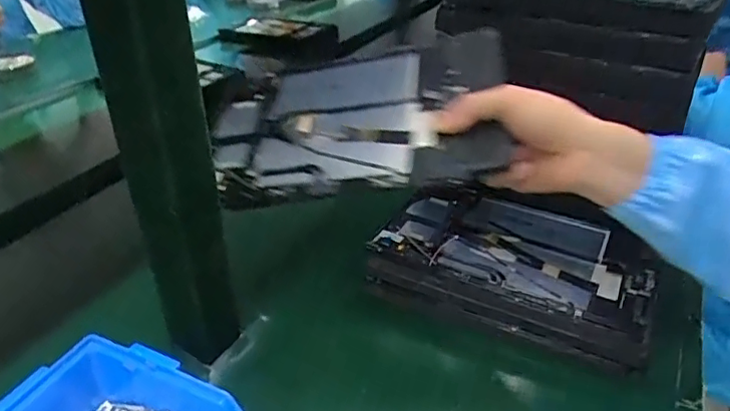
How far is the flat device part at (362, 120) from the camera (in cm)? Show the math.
Endpoints: (218, 120), (504, 82)
Real size ~ 25.2 cm
Size in the image = sqrt((504 - 218)**2 + (120 - 82)**2) = 289 px
Focal length ~ 560 px
Distance = focal length * real size / size in the image = 560 * 25.2 / 289 = 48.8 cm
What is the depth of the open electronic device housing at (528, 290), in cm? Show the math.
Endpoints: (366, 241), (652, 332)
Real size ~ 28.8 cm
Size in the image = sqrt((652 - 366)**2 + (332 - 241)**2) = 300 px
Distance = focal length * real size / size in the image = 560 * 28.8 / 300 = 53.8 cm
